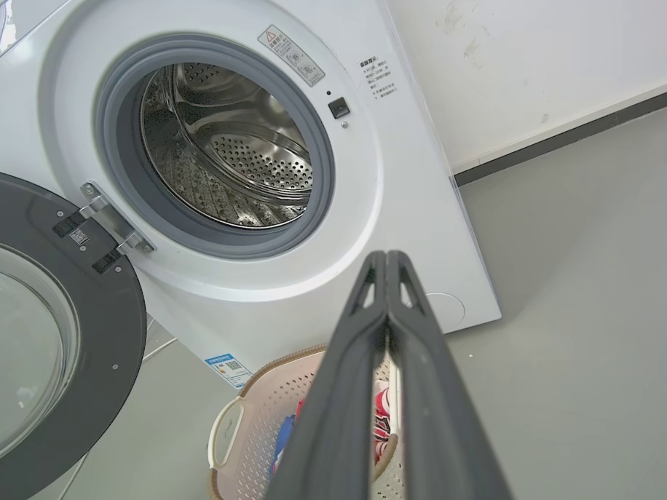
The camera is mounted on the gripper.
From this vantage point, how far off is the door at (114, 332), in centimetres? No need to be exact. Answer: 61
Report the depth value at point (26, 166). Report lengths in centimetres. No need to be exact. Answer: 57
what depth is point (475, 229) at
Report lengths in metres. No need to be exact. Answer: 0.92
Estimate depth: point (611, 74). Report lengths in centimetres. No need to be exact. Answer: 86
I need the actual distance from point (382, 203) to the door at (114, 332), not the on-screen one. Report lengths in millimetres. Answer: 464
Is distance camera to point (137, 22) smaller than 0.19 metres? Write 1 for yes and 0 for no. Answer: 0
